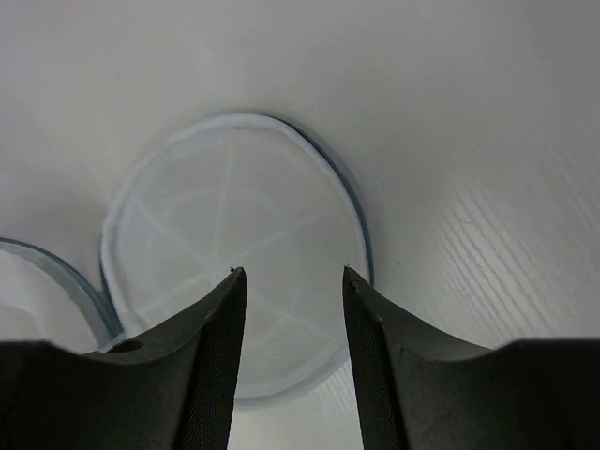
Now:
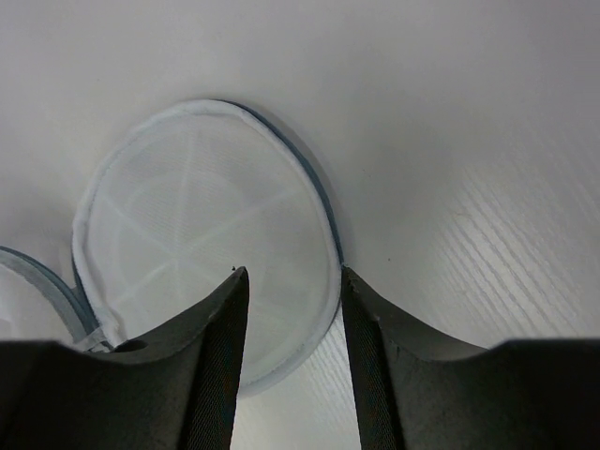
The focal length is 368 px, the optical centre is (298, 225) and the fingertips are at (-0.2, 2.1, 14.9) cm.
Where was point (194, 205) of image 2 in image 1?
[232, 218]
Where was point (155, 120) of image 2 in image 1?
[194, 130]
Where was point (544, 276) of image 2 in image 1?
[544, 283]
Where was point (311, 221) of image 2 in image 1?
[348, 237]
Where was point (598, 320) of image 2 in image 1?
[593, 324]
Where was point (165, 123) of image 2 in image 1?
[205, 133]
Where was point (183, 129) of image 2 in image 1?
[223, 141]
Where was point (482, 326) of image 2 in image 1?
[485, 329]
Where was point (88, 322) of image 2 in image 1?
[112, 326]
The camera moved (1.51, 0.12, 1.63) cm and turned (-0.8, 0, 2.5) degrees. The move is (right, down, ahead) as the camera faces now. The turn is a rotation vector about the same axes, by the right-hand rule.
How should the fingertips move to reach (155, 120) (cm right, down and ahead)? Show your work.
Match in image 1: (194, 130)
Lens distortion: small
With the camera's turn undone = (194, 130) rotated by (0.8, 0, -2.5) degrees = (189, 129)
Shift in x = 189 - 155 = 34 px
Pixels from centre = 189 - 298 = -109 px
Depth = (focal length · move right - pixels from centre · move ahead) / shift = (368 · 1.51 - (-109) · 1.63) / 34 = (555.68 - (-177.67)) / 34 = 733.35 / 34 = 21.6 cm
Right of the camera = (x - centre x) · depth / focal length = (155 - 298) · 21.6 / 368 = -8.4 cm
Down from the camera = (y - centre y) · depth / focal length = (120 - 225) · 21.6 / 368 = -6.2 cm
Offset = (right, down, depth) - fingertips = (-8.4, -6.2, 21.6) - (-0.2, 2.1, 14.9) = (-8.2, -8.3, 6.7) cm
If I closed now, would that point be between the fingertips? no
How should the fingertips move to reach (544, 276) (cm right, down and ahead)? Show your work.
Match in image 1: (544, 283)
Lens distortion: small
With the camera's turn undone = (544, 283) rotated by (0.8, 0, -2.5) degrees = (546, 267)
Shift in y = 267 - 276 = -9 px, too small to triangulate
Depth ≈ 15.6 cm
Right of the camera ≈ 10.6 cm
Down from the camera ≈ 2.2 cm
Offset = (right, down, depth) - fingertips = (10.6, 2.2, 15.6) - (-0.2, 2.1, 14.9) = (10.8, 0.1, 0.7) cm
If I closed now, would that point be between the fingertips? no
